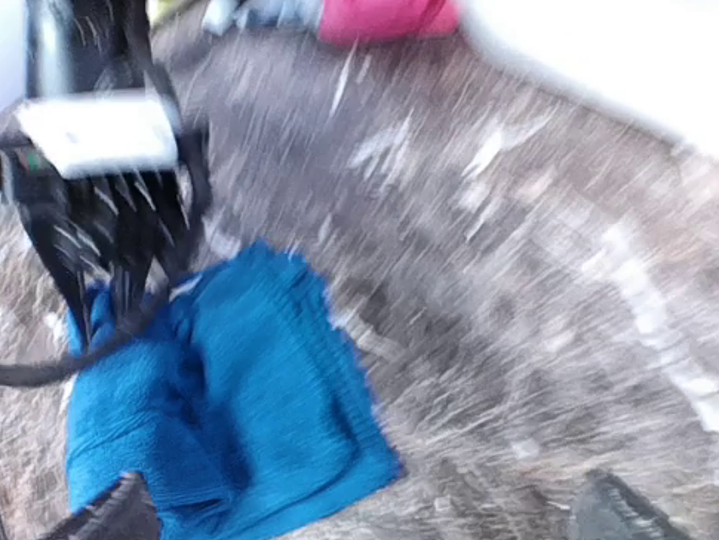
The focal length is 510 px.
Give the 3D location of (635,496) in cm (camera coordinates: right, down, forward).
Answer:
(5.1, 4.2, 7.8)

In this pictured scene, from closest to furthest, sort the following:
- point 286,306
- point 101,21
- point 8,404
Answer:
point 101,21 < point 286,306 < point 8,404

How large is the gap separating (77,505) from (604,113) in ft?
1.12

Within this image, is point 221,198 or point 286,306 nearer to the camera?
point 286,306

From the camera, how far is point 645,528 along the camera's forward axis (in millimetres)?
69

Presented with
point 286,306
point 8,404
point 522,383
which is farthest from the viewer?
point 8,404

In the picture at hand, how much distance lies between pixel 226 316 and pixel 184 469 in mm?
78

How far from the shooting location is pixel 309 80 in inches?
14.05

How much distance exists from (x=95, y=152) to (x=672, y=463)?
23.7 cm

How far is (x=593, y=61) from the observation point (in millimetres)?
251

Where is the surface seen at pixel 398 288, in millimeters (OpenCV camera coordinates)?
(19, 9, 249)

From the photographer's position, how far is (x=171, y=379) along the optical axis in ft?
0.67

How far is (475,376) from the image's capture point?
21.8cm

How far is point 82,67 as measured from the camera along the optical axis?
17.0cm

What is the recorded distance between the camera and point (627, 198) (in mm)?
247

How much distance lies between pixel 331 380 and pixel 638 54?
0.22 metres

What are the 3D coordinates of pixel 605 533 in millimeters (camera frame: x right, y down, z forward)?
(47, 51, 81)

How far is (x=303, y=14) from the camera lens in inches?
15.47

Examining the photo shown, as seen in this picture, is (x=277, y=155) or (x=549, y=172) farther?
(x=277, y=155)

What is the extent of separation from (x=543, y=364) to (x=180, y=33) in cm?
45.8

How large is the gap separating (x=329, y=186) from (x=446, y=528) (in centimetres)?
19.6

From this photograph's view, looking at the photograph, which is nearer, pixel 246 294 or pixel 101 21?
pixel 101 21

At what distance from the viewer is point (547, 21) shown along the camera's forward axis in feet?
0.81
